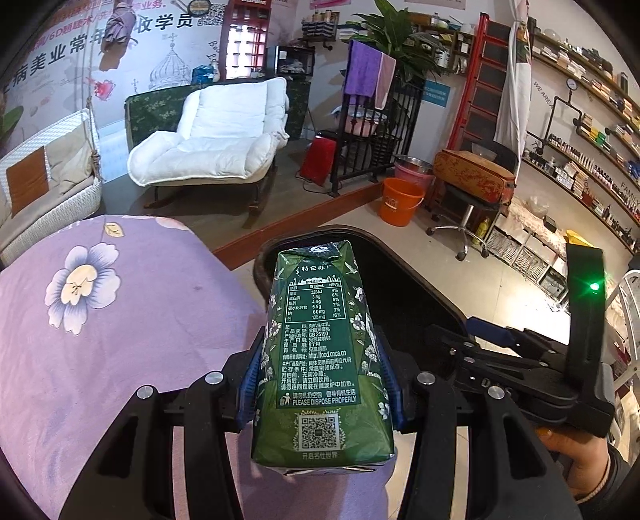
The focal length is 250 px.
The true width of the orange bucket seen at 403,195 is 9 inches.
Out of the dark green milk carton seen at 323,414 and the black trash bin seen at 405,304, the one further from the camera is the black trash bin.
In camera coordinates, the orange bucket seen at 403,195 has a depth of 57 inches.
